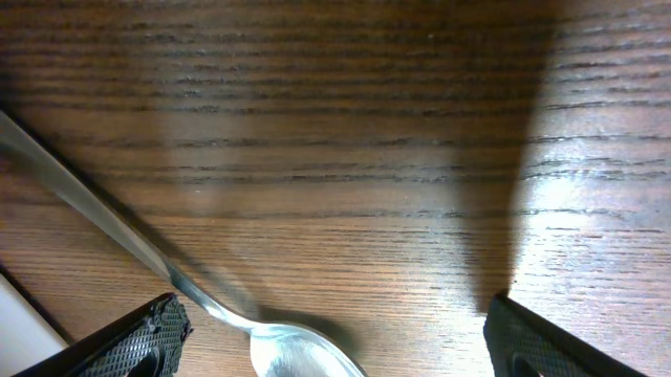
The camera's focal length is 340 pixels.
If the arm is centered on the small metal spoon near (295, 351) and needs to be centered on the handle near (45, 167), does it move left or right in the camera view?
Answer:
Left
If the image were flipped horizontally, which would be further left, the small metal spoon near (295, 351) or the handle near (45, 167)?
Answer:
The small metal spoon
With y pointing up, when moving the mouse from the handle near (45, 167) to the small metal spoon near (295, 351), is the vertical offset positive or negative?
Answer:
Negative
